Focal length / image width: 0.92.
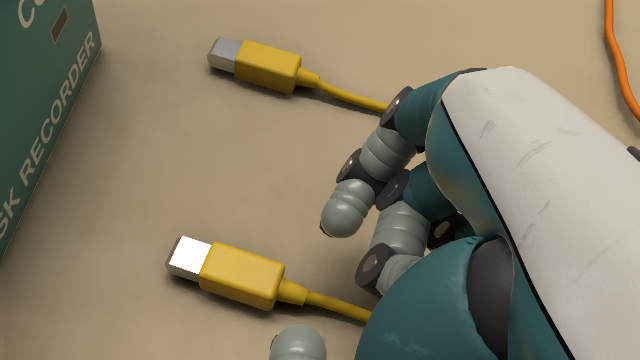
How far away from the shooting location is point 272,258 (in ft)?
0.737

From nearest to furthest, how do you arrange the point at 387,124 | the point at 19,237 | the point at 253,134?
the point at 387,124
the point at 19,237
the point at 253,134

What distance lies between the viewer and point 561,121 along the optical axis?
0.110 m

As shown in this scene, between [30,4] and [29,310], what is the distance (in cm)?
10.2

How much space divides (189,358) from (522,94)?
0.141 metres

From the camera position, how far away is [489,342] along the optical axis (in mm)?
95

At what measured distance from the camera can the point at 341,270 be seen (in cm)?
22.6

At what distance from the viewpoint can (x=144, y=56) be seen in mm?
270

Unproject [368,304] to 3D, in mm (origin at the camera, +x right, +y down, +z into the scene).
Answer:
(18, 46, 220)

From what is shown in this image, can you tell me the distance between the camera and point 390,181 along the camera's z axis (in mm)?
192

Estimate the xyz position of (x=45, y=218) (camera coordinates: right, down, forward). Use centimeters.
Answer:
(-10.2, 1.4, 22.0)

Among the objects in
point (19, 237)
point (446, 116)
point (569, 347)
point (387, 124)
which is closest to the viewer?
point (569, 347)

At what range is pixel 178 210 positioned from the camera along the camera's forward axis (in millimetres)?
230

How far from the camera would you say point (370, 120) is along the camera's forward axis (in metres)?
0.268

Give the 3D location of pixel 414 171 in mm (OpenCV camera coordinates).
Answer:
(29, -3, 180)

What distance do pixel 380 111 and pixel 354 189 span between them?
0.088 meters

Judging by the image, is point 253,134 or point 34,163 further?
point 253,134

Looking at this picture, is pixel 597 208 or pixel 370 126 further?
pixel 370 126

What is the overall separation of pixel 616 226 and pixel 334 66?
214mm

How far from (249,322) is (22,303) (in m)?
0.078

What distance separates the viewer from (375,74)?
285mm

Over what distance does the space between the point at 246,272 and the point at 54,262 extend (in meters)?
0.070

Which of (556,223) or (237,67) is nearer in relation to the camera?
(556,223)
